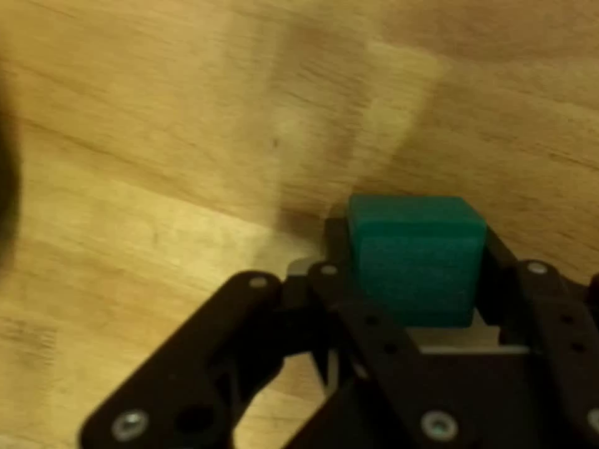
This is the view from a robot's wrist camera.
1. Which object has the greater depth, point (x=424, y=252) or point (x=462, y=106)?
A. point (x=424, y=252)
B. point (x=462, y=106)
B.
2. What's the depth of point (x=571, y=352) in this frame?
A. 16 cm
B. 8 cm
B.
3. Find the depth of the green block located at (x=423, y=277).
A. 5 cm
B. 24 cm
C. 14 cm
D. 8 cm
C.
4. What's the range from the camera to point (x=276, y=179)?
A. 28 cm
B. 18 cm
B.
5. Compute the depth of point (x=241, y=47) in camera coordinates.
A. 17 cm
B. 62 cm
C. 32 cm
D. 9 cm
A.
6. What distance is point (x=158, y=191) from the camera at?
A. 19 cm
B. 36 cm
A.
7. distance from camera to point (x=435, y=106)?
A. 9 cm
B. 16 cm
B.
